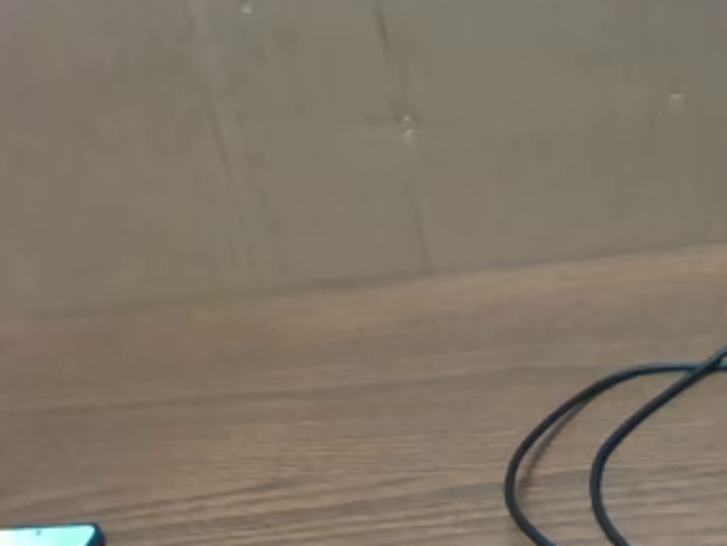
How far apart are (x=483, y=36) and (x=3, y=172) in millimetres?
431

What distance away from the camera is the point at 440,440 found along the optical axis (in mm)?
454

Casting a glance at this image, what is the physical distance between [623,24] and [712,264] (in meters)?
0.18

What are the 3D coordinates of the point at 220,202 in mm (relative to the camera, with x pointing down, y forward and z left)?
(-57, 697, 116)

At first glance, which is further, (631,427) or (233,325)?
(233,325)

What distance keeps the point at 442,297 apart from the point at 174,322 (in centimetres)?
22.9

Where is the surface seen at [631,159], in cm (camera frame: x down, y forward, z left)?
(-8.2, 59.1, -19.5)

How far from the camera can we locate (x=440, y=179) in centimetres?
63.7

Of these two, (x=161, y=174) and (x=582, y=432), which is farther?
(x=161, y=174)

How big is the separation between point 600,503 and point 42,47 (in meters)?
0.56

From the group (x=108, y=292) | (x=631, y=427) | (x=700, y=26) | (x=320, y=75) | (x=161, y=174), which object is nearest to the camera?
(x=631, y=427)

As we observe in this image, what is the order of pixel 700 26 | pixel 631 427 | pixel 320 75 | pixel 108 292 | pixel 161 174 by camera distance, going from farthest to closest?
pixel 108 292, pixel 161 174, pixel 320 75, pixel 700 26, pixel 631 427

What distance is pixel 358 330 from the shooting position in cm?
60.6

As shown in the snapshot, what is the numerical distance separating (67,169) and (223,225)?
14.3 cm

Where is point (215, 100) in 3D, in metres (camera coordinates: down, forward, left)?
(-0.134, 0.663, 0.114)

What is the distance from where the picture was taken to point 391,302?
63.6 centimetres

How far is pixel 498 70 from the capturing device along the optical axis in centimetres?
59.3

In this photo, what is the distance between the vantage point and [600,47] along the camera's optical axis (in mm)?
567

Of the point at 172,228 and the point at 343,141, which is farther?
the point at 172,228

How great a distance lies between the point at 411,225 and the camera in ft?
2.16

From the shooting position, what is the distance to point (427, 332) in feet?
1.89

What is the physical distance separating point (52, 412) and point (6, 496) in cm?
9.6

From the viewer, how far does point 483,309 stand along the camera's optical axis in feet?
1.93
